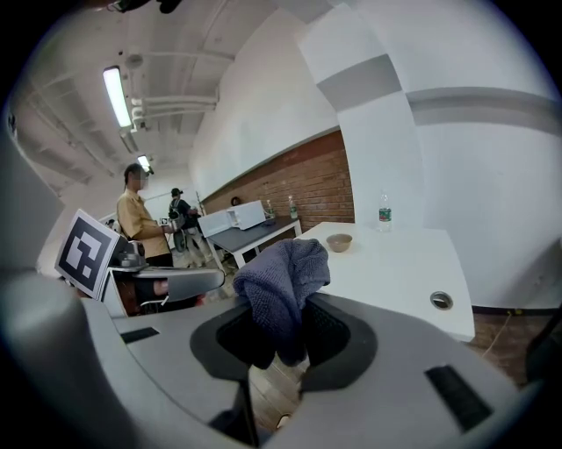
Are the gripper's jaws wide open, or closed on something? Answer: Closed on something
Tell me the distance from the viewpoint to the bunched dark-blue cloth located at (x=283, y=276). No need to be exact. Answer: 9 centimeters
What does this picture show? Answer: A gripper holds up a bunched cloth near a white table with a bowl and a bottle on it, while people stand in the background of a room with white walls and some exposed brick.
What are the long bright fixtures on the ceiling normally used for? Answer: Lighting the room
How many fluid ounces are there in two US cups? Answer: Two US cups equal 16 US fluid ounces.
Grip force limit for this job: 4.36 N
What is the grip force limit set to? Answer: 4.36 N
